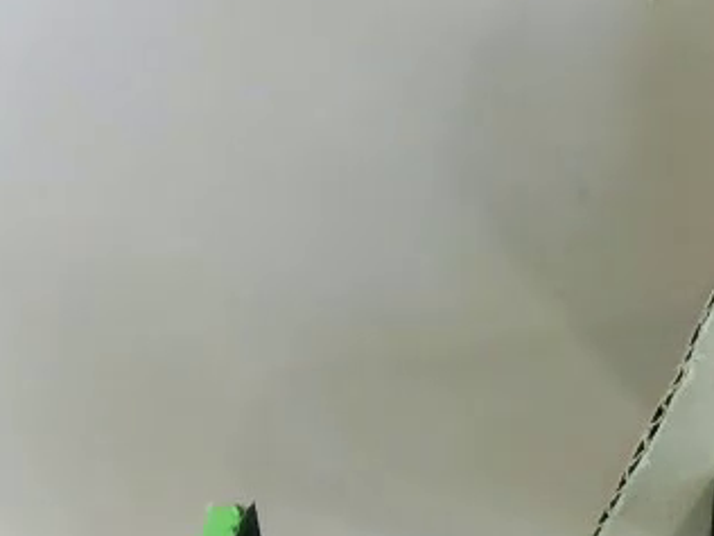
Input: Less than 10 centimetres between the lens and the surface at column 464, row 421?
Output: no
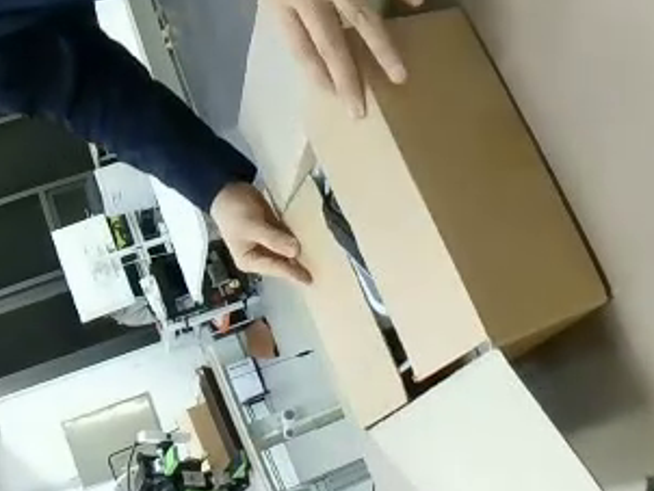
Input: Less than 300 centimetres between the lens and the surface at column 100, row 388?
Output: no
